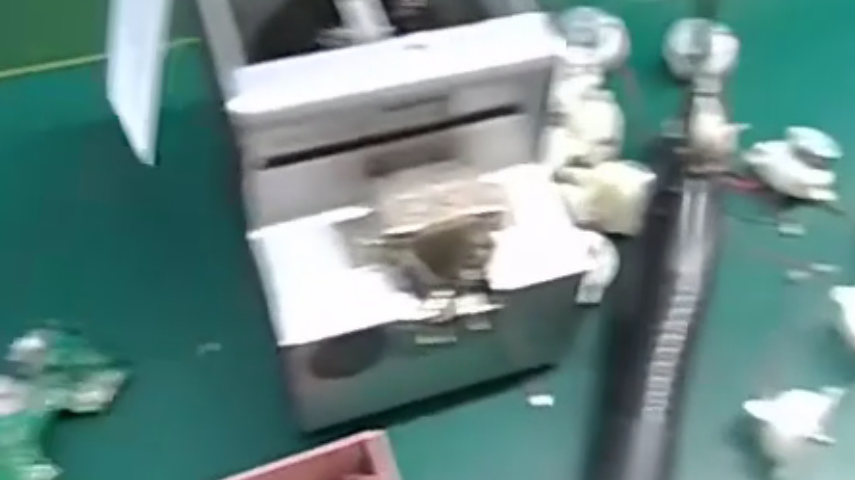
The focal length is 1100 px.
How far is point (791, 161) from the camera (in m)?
0.544
